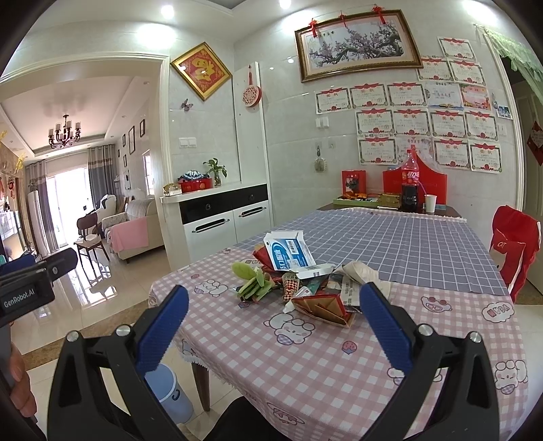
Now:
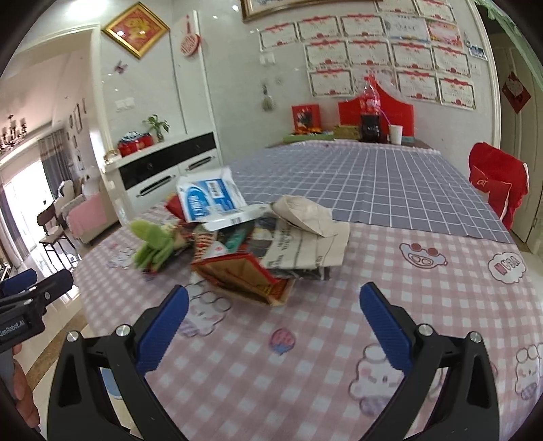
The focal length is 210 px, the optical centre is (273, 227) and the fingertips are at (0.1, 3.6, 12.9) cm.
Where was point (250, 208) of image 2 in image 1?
[324, 266]
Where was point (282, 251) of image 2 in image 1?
[349, 296]
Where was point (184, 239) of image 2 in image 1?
[273, 282]
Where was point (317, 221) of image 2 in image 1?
[369, 279]
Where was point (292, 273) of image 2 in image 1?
[356, 309]
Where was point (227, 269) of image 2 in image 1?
[318, 304]
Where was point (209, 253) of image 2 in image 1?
[301, 293]
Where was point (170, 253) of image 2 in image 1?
[268, 291]
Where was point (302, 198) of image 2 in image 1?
[360, 263]
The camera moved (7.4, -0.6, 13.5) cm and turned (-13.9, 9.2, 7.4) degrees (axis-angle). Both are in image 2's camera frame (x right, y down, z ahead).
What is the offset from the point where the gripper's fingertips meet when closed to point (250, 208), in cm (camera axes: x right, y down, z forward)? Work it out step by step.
Match in image 1: (324, 266)
Lens distortion: too large to triangulate
Estimated depth ≈ 30.3 cm
Right of the camera = (x - centre x) * depth / focal length = (250 - 273) * 30.3 / 210 = -3.3 cm
Down from the camera = (y - centre y) * depth / focal length = (208 - 227) * 30.3 / 210 = -2.7 cm
Offset = (right, down, depth) - fingertips = (-3.3, -2.7, 30.3) - (0.1, 3.6, 12.9) = (-3.4, -6.3, 17.4) cm
Between the fingers? no
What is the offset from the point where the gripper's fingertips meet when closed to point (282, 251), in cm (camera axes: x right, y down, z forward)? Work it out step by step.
Match in image 1: (349, 296)
Lens distortion: too large to triangulate
Estimated depth ≈ 22.6 cm
Right of the camera = (x - centre x) * depth / focal length = (282 - 273) * 22.6 / 210 = 1.0 cm
Down from the camera = (y - centre y) * depth / focal length = (251 - 227) * 22.6 / 210 = 2.6 cm
Offset = (right, down, depth) - fingertips = (1.0, 2.6, 22.6) - (0.1, 3.6, 12.9) = (0.9, -1.0, 9.7) cm
Between the fingers? no
